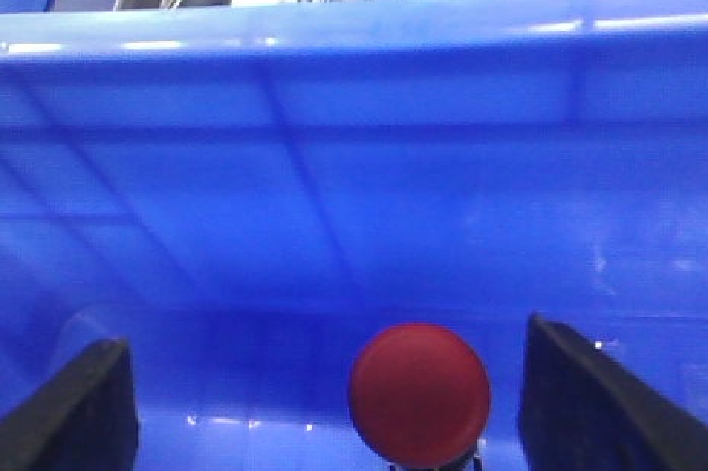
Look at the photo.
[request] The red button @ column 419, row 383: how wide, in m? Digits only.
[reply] 0.037
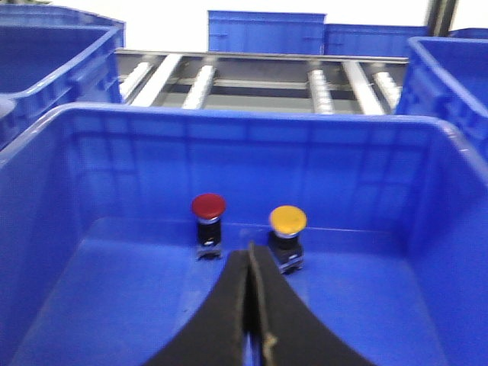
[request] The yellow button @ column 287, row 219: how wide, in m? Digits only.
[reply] 0.037
